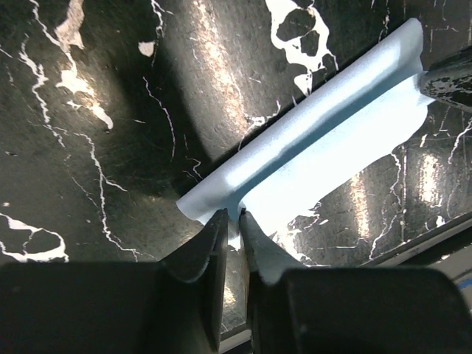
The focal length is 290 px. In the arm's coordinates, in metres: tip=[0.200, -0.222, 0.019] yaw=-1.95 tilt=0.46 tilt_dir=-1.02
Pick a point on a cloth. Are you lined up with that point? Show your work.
Cloth: at (332, 140)
Going straight down, the gripper lands at: (230, 211)
Gap right in the image ≈ 0.053 m
Gap up in the image ≈ 0.036 m
Image right, in the arm's axes = (cos(yaw), sin(yaw)) = (cos(-1.95), sin(-1.95)) = (-0.370, -0.929)
Image up, in the arm's axes = (-sin(yaw), cos(yaw)) = (0.929, -0.370)
Move = gap right × image right + gap up × image up = 0.053 × (-0.370, -0.929) + 0.036 × (0.929, -0.370) = (0.014, -0.063) m
Goal = tip + move = (0.200, -0.222) + (0.014, -0.063) = (0.214, -0.285) m
Length of the move = √(0.014² + (-0.063)²) = 0.065 m
Lined up (within 0.02 m)? 0.065 ≥ 0.02, so no
